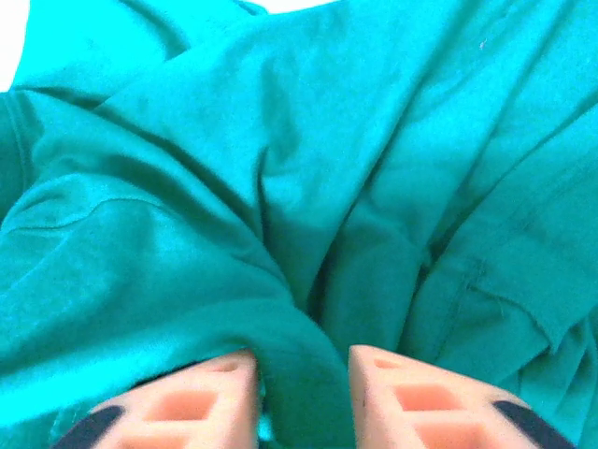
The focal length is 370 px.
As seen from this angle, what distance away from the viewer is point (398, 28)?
0.185 m

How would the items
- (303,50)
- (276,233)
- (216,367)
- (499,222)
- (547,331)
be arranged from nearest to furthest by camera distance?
(216,367)
(547,331)
(499,222)
(276,233)
(303,50)

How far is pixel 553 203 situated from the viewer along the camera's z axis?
0.473 feet

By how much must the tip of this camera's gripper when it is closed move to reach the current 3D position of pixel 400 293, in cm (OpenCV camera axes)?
(3.8, -0.8, 5.3)

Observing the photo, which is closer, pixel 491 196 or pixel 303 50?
pixel 491 196

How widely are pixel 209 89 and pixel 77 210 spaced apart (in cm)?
9.0

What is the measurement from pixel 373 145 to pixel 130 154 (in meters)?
0.118

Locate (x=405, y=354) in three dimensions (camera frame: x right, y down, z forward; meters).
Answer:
(0.041, 0.052, 0.144)

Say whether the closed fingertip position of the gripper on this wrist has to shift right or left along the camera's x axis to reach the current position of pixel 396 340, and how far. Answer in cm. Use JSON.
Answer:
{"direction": "right", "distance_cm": 3.6}

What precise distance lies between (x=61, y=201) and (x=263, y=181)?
0.288 ft

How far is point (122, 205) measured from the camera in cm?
13.9

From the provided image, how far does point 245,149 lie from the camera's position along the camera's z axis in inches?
7.03

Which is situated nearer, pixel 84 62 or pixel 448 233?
pixel 448 233

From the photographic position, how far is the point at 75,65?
0.230 m

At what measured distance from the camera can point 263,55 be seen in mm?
197

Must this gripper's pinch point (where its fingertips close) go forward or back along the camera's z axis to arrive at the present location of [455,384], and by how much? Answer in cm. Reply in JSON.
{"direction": "back", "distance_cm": 2.4}

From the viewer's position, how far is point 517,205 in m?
0.148

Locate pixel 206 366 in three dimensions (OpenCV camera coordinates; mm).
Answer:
(-21, 31, 80)

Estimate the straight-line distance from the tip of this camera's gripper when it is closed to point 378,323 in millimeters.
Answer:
60

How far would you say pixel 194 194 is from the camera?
16.6 centimetres

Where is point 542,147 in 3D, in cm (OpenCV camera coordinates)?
(10.0, -3.2, 15.0)

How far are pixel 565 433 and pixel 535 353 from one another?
0.128ft

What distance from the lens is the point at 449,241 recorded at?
0.155 meters

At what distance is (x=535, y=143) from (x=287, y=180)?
109 millimetres

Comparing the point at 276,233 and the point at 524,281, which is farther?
the point at 276,233

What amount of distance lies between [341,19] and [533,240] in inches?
5.95

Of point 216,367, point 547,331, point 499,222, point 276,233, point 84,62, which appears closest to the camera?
point 216,367
